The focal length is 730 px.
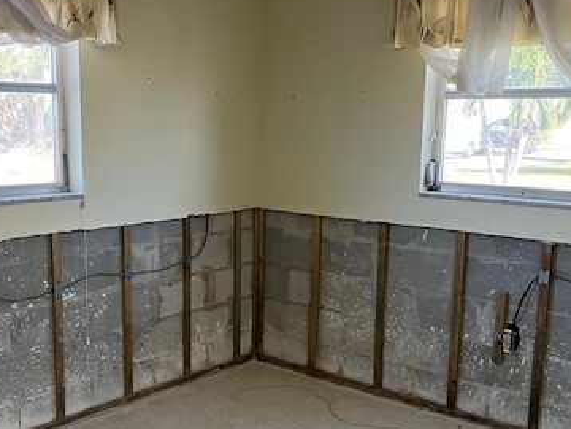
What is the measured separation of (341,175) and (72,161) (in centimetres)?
154

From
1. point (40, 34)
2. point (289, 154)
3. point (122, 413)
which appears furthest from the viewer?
point (289, 154)

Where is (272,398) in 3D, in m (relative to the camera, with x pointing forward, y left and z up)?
(4.11, 0.08, -1.05)

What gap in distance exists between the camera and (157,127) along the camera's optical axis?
3935 millimetres

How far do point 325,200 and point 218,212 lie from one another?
65cm

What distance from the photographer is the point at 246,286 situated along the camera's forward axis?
4.63m

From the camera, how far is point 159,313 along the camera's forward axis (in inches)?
161

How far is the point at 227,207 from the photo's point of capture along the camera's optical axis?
4.43 m

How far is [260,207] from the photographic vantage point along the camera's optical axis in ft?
15.2

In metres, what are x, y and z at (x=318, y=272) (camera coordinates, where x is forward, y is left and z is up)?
(4.41, -0.19, -0.35)

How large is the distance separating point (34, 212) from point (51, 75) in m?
0.67

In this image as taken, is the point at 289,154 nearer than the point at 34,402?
No

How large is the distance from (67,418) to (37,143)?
140 cm

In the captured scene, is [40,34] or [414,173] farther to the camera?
[414,173]

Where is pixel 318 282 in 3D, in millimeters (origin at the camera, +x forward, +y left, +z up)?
(4410, -193, -409)

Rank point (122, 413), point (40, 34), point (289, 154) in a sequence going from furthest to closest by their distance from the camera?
1. point (289, 154)
2. point (122, 413)
3. point (40, 34)

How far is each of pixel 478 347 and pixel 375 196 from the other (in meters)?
0.98

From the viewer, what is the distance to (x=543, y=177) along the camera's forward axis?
366 cm

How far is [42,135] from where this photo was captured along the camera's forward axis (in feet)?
11.5

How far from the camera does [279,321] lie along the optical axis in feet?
15.2

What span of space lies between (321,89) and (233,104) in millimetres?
528

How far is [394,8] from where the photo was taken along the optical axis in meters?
3.79

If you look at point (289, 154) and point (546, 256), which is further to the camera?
point (289, 154)
